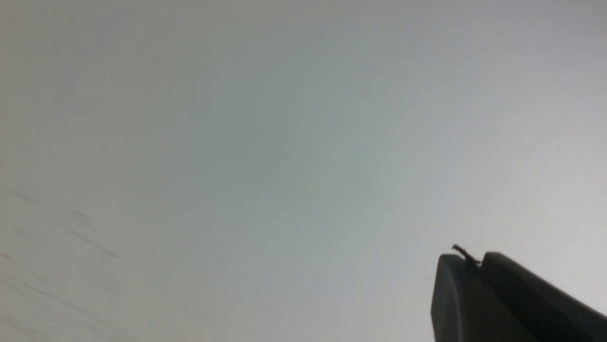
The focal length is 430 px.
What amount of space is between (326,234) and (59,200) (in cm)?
42.8

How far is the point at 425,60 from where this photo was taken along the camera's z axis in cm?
64.7

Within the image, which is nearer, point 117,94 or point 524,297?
point 524,297

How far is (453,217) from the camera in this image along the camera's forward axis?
67.5cm

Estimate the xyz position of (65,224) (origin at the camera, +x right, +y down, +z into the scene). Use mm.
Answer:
(-385, 77, 690)

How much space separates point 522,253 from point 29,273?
0.79 metres

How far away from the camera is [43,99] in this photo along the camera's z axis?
2.190ft

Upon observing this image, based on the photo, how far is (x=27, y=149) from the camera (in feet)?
2.22

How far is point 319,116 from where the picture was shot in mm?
662

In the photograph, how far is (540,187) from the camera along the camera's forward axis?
66.8 centimetres

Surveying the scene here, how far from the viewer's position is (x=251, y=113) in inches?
26.15

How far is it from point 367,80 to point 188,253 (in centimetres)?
39.4

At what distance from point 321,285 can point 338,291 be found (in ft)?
0.10

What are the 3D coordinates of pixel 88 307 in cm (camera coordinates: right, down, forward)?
(-35.1, 21.3, 69.9)

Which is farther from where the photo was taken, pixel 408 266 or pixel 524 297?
pixel 408 266

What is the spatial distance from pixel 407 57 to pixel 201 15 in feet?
1.04

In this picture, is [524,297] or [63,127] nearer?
[524,297]

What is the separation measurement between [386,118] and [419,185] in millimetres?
118

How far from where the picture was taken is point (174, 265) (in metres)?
0.70

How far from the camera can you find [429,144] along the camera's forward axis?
66.2 cm

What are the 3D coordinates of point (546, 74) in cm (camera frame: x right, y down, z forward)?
(36.1, -15.3, 64.4)
